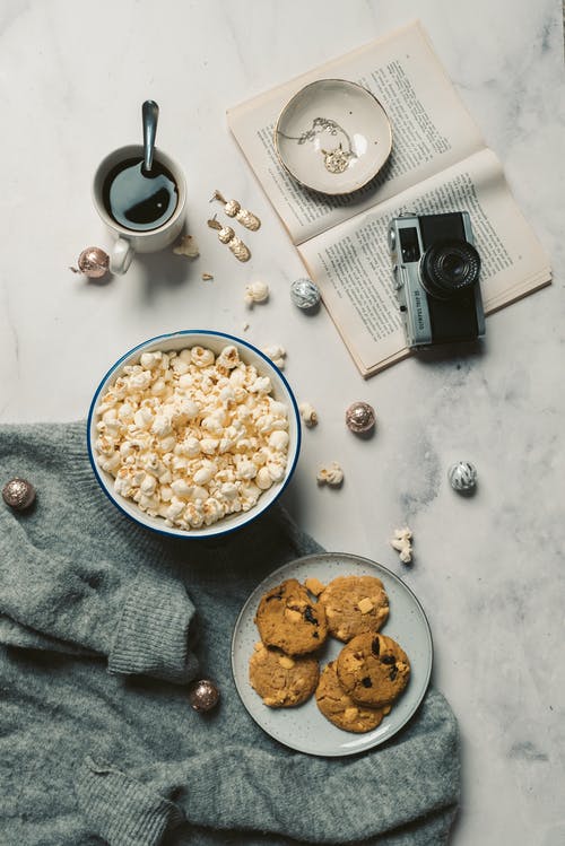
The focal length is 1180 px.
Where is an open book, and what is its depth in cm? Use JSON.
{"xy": [403, 185], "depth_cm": 110.6}
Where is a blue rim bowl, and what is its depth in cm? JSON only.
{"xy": [216, 347], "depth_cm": 101.7}
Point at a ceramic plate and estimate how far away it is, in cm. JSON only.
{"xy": [309, 715], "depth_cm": 104.5}
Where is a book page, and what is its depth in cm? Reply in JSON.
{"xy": [408, 115], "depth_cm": 110.8}
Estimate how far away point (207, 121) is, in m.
1.102
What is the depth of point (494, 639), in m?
1.094
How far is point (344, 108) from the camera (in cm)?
110.0
